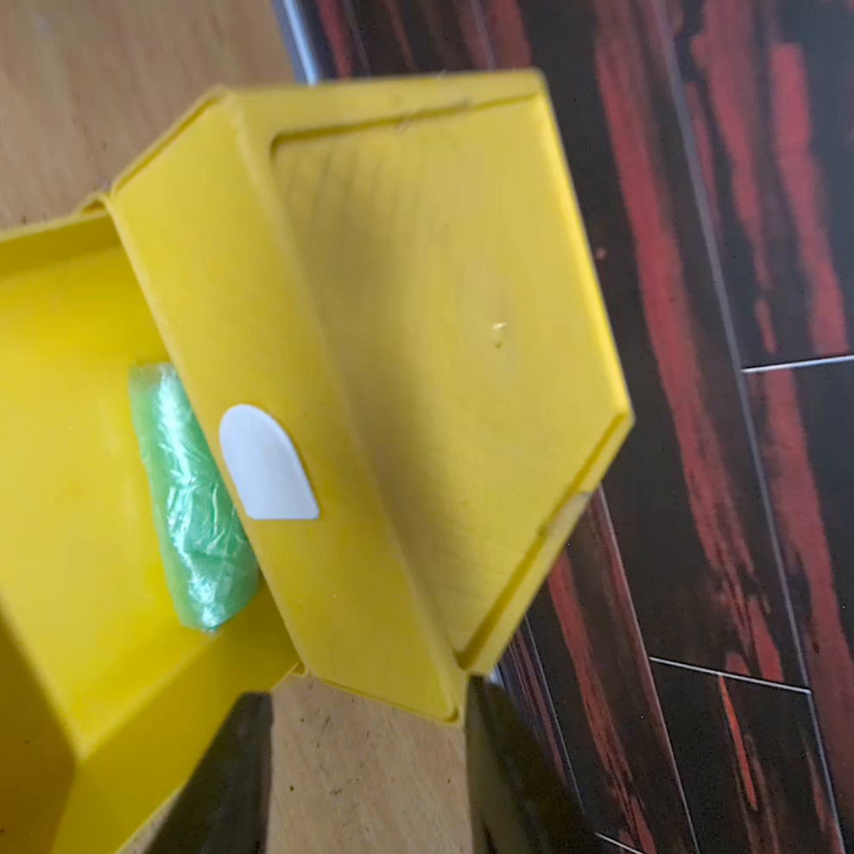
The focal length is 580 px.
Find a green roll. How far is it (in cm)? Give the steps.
Position in the image: (210, 563)
Edges: (143, 367), (227, 620)
Apparent size = sqrt((227 - 143)^2 + (620 - 367)^2) = 267 px
Physical size ≈ 11.0 cm
Depth = focal length * physical size / apparent size = 580 * 11.0 / 267 = 23.9 cm
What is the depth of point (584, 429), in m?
0.277
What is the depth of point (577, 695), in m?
0.554
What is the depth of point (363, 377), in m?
0.175
